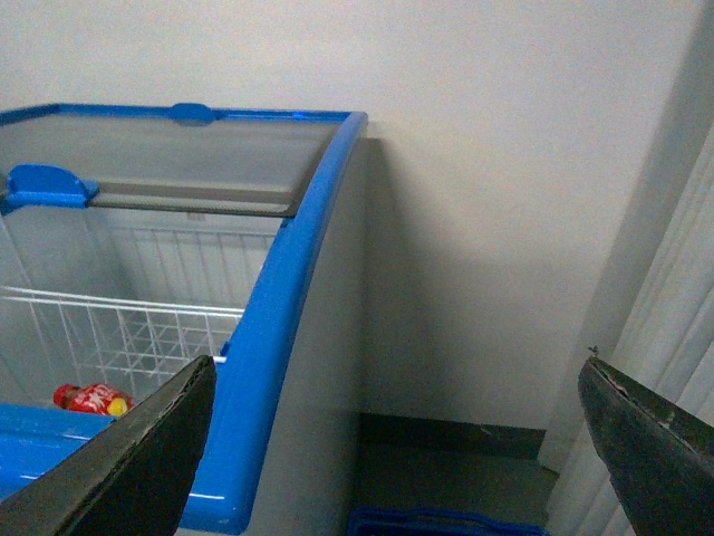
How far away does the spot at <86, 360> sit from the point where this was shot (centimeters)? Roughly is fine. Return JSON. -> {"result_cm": 73}
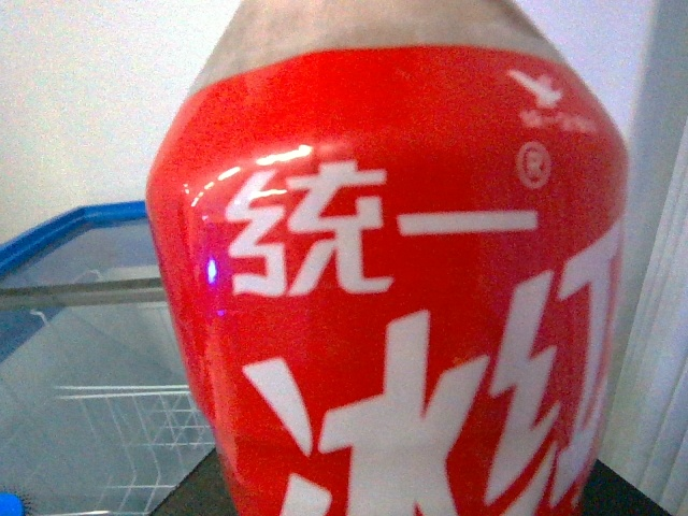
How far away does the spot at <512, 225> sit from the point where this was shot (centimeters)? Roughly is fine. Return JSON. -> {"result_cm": 6}
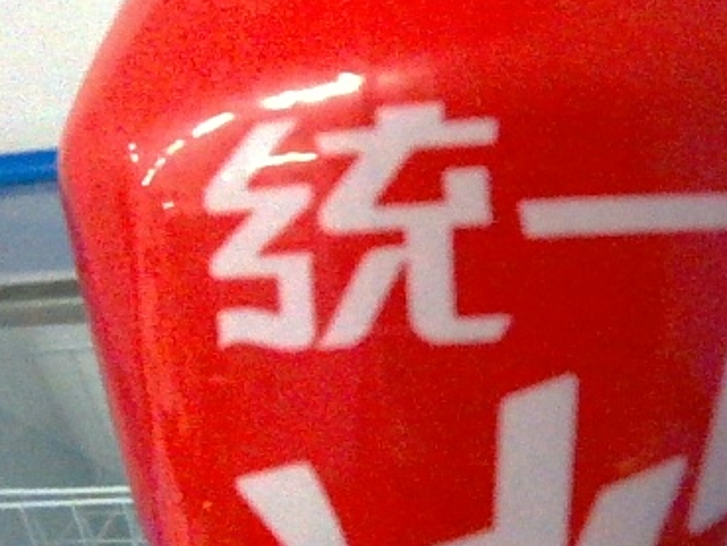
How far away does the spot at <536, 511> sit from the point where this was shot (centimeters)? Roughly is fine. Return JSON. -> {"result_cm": 6}
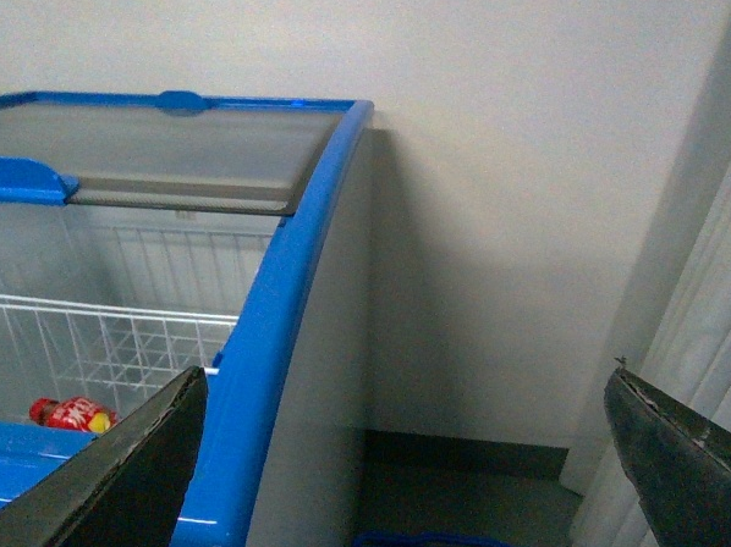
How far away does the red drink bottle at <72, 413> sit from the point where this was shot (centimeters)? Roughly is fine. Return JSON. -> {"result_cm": 62}
